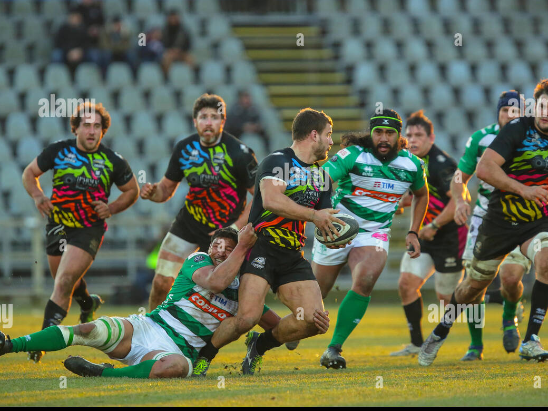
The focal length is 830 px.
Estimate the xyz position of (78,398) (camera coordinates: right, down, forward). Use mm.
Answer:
(-1252, 1240, 5346)

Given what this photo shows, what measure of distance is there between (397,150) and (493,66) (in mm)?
13761

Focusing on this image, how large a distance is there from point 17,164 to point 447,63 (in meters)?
10.6

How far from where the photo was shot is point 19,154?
56.7 feet

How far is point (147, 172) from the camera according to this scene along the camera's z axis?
1708 cm

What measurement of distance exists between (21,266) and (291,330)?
34.3ft

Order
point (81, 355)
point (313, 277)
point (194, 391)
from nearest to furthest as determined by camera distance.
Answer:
point (194, 391), point (313, 277), point (81, 355)

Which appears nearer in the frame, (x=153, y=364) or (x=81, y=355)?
(x=153, y=364)

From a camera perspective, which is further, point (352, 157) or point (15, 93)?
point (15, 93)

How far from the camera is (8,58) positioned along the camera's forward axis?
62.9 feet

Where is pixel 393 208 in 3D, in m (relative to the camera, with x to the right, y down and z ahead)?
(1.15, 0.03, 7.94)

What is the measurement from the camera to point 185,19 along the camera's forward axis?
20295 mm

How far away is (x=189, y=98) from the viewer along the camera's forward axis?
18655mm

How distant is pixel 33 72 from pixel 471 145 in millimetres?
12730

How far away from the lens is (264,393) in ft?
18.4

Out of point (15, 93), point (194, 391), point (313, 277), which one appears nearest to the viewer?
point (194, 391)

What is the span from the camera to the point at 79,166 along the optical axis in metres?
8.43

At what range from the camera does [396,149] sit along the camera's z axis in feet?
25.7

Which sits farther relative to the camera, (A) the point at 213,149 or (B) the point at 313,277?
(A) the point at 213,149

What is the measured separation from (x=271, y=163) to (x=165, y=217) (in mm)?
9866

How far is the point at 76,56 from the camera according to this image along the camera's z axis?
1840 cm

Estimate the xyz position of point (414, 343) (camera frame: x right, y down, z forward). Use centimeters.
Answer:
(154, 151, 895)

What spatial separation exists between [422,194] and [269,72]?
13.1m
